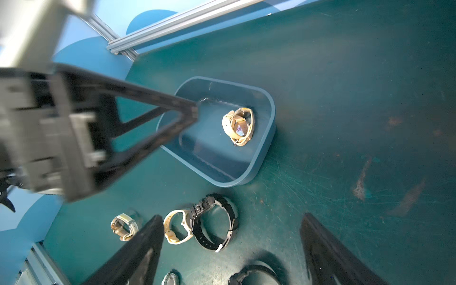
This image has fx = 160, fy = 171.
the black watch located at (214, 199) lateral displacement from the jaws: Left by 3 centimeters.
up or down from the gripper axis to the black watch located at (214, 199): Down.
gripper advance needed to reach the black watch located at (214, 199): 13 centimeters.
